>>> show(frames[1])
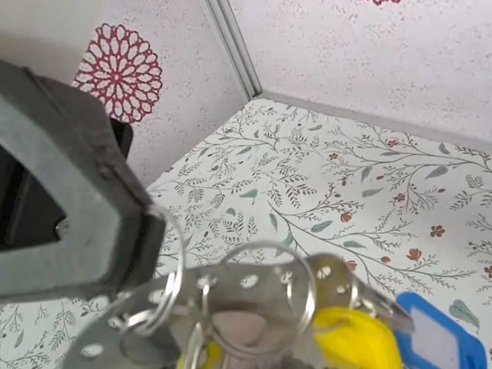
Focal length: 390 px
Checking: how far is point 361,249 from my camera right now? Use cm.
45.0 cm.

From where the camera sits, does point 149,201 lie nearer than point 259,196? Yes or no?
Yes.

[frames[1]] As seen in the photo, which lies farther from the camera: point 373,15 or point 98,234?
Point 373,15.

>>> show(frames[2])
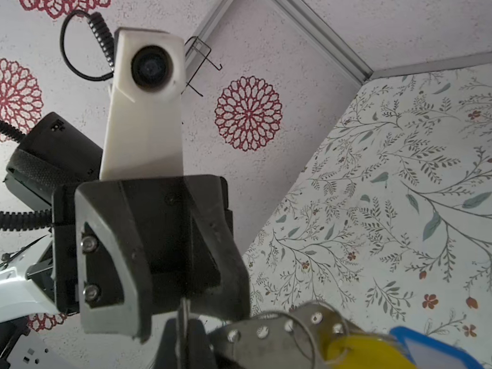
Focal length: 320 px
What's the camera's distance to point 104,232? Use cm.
11.1 cm.

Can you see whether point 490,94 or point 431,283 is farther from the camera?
Point 490,94.

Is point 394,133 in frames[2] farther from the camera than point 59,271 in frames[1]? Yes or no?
Yes.

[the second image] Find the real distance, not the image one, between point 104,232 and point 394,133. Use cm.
59.1 cm.

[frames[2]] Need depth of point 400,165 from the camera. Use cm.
55.5 cm.

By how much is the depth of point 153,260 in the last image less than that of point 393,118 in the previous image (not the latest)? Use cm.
48.0 cm.

